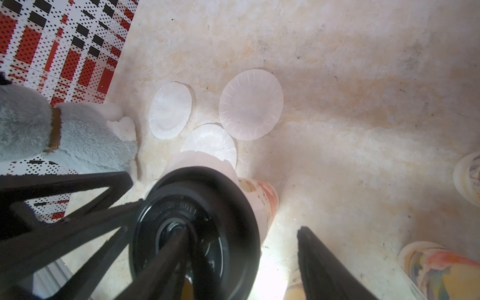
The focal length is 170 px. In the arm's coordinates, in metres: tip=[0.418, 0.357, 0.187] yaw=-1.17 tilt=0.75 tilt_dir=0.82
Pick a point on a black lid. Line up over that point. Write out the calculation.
Black lid: pixel (240, 235)
Where the gripper would land: (242, 243)
Gap right in the picture ≈ 0.001 m
Gap up in the picture ≈ 0.006 m
Picture right, in the arm's axes = (cos(yaw), sin(yaw)) = (cos(-1.17), sin(-1.17)) = (0.390, -0.921)
Picture up, in the arm's axes = (-sin(yaw), cos(yaw)) = (0.921, 0.390)
Move = gap right * picture right + gap up * picture up = 0.001 * (0.390, -0.921) + 0.006 * (0.921, 0.390) = (0.006, 0.001) m
New position = tip + move = (0.418, 0.357) + (0.006, 0.001) = (0.424, 0.358) m
Length of the move = sqrt(0.006^2 + 0.001^2) = 0.006 m
Lined up before moving (within 0.02 m)? 0.006 < 0.02, so yes
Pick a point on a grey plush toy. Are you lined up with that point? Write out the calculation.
Grey plush toy: pixel (51, 135)
Where the gripper would land: (242, 243)
Gap right in the picture ≈ -0.353 m
Gap up in the picture ≈ 0.102 m
Picture right, in the arm's axes = (cos(yaw), sin(yaw)) = (cos(-1.17), sin(-1.17)) = (0.390, -0.921)
Picture up, in the arm's axes = (-sin(yaw), cos(yaw)) = (0.921, 0.390)
Move = gap right * picture right + gap up * picture up = -0.353 * (0.390, -0.921) + 0.102 * (0.921, 0.390) = (-0.044, 0.365) m
New position = tip + move = (0.418, 0.357) + (-0.044, 0.365) = (0.374, 0.722) m
Length of the move = sqrt((-0.044)^2 + 0.365^2) = 0.368 m
Lined up (within 0.02 m)? 0.368 >= 0.02, so no
